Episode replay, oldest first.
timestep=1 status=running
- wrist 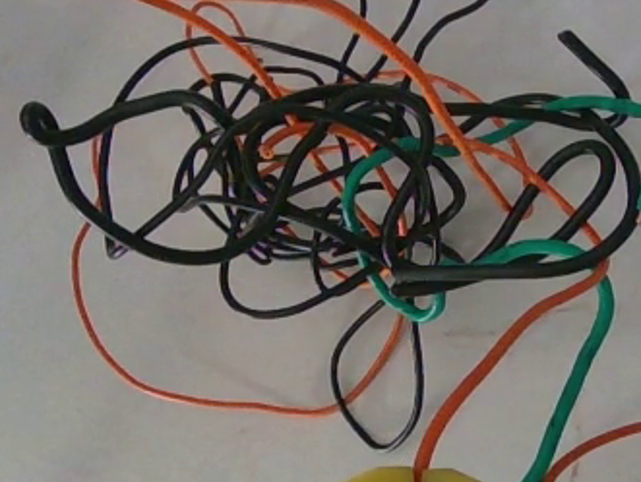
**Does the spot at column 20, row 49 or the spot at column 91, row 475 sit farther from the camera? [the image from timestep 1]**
spot at column 20, row 49

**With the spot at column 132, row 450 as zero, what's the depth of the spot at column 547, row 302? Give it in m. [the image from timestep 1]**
-0.077

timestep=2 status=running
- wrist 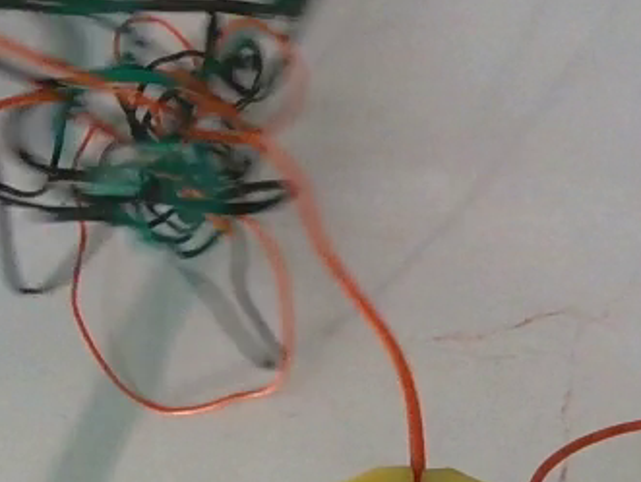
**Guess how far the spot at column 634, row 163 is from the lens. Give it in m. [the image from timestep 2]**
0.162

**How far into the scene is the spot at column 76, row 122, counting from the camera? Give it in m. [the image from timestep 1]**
0.304

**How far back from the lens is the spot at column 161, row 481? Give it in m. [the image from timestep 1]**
0.232

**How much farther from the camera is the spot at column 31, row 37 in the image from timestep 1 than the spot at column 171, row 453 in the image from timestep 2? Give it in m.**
0.114

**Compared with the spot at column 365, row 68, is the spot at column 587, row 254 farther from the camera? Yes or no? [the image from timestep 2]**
no

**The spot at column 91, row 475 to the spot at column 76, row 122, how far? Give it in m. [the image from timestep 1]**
0.132

